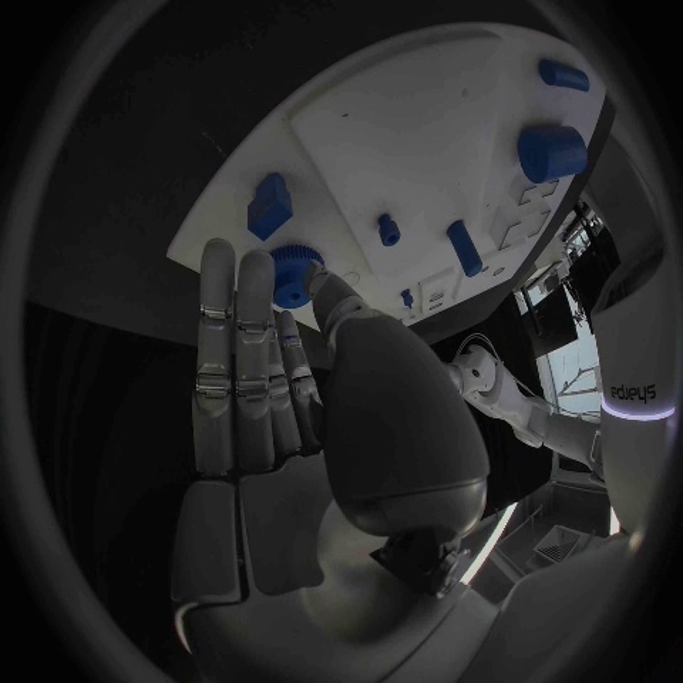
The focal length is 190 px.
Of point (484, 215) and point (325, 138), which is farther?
point (484, 215)

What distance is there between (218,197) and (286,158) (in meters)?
0.043

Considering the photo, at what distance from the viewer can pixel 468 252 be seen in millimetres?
122

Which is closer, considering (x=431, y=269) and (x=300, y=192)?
(x=300, y=192)

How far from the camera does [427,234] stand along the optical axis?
13.7 cm

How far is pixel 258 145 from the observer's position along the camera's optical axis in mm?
71

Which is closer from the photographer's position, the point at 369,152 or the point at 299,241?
the point at 369,152

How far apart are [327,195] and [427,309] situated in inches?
10.45

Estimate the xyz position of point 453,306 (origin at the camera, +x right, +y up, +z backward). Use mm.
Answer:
(255, 59, -370)

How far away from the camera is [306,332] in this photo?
29.0 centimetres

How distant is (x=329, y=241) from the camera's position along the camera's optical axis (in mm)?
142

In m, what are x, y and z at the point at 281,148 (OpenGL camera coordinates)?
(-0.028, 0.078, -0.076)

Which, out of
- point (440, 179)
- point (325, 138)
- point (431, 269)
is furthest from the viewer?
point (431, 269)

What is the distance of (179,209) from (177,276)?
0.061m

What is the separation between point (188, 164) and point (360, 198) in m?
0.100

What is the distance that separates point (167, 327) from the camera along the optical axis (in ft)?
0.578

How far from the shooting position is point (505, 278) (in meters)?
0.287

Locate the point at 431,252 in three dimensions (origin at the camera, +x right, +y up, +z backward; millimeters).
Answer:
(90, 66, -160)

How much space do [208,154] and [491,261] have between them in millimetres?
317

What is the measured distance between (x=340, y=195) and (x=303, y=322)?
16.9cm

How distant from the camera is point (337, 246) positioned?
0.150m

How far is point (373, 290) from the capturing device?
229 mm

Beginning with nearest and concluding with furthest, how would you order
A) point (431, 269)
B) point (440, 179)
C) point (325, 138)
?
1. point (325, 138)
2. point (440, 179)
3. point (431, 269)
